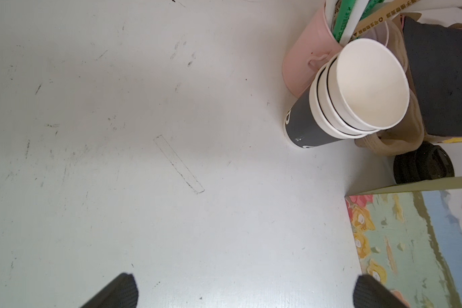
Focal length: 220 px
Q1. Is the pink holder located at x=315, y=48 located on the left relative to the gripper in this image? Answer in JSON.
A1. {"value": false}

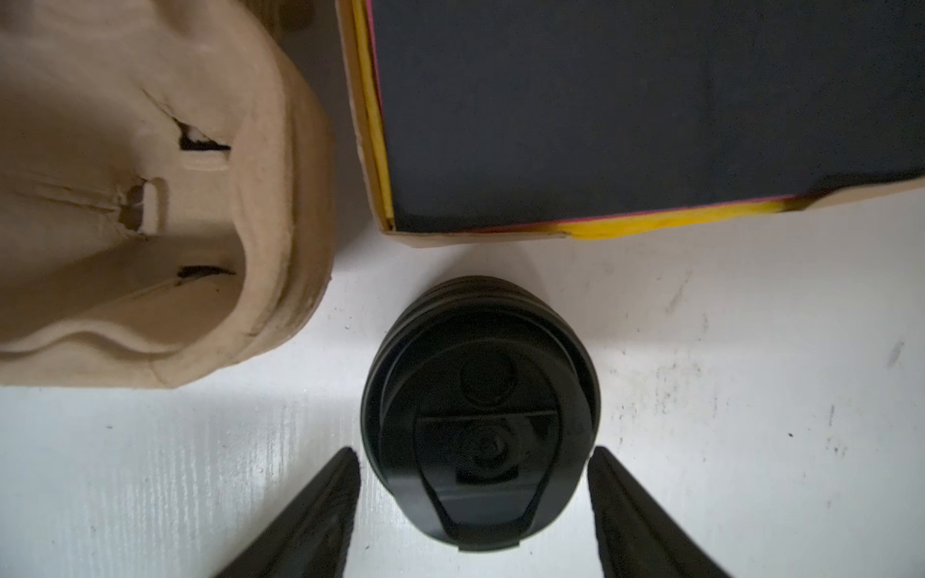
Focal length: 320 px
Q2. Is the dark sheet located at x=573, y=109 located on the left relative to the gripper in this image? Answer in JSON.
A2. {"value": false}

